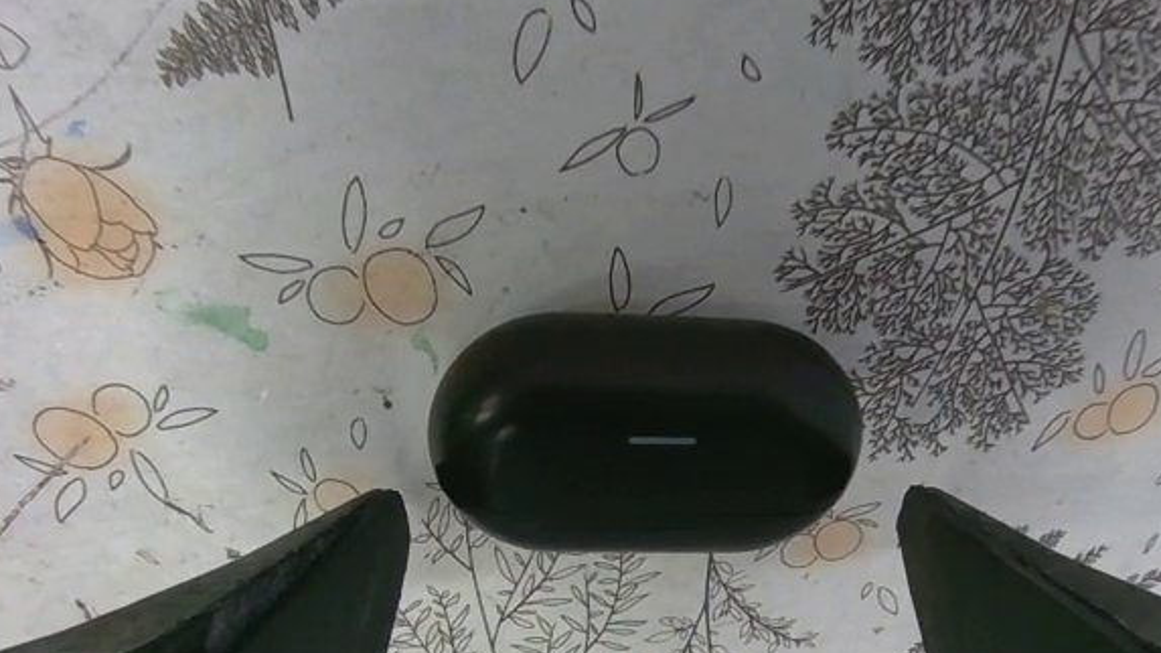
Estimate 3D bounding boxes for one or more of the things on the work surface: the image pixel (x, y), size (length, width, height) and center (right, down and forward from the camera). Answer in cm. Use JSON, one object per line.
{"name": "black oval case", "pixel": [558, 432], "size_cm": [6.4, 3.4, 2.2], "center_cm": [1.1, 1.5, 13.8]}

